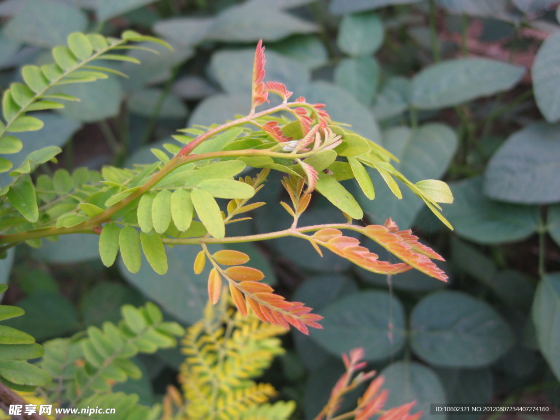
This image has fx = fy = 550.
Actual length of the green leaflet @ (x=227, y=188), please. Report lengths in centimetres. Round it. 2 cm
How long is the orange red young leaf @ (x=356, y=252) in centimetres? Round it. 4 cm
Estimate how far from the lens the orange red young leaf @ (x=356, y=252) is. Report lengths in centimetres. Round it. 22 cm
